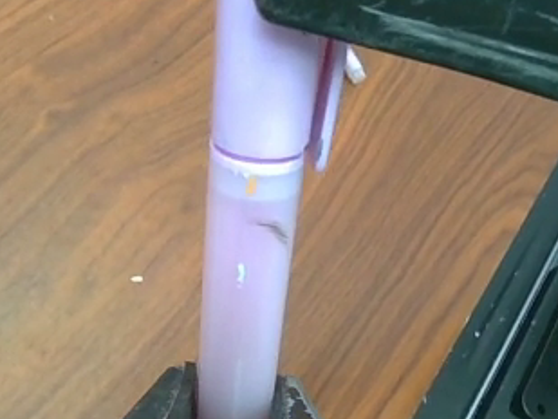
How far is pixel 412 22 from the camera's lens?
88mm

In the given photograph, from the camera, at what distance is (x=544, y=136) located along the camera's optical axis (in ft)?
1.856

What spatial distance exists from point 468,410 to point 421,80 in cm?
24.4

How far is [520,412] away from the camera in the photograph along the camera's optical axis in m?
0.413

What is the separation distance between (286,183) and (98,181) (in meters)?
0.278

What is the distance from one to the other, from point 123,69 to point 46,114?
0.058 meters

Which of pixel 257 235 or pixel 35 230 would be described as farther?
pixel 35 230

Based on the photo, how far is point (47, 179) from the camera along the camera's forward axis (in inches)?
13.93

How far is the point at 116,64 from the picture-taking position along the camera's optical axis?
40.7 centimetres

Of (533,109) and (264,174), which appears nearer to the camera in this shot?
(264,174)

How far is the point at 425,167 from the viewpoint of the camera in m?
0.485

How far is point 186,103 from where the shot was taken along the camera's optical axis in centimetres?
41.7

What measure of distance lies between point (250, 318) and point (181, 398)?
0.071 feet

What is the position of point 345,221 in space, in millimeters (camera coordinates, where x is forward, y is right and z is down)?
(430, 40, 8)

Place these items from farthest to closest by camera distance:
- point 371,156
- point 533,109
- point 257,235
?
point 533,109 > point 371,156 > point 257,235

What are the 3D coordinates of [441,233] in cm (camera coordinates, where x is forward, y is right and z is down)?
(46.2, 10.6, 1.6)

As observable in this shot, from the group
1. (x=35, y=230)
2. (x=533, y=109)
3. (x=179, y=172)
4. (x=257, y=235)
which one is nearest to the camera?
(x=257, y=235)

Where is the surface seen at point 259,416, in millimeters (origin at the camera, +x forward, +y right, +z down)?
(126, -4, 38)

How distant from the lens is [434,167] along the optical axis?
0.489 meters

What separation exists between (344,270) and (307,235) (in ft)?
0.096

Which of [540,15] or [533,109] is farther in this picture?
[533,109]

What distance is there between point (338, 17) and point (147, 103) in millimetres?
329

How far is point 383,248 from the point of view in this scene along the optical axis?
1.422 feet
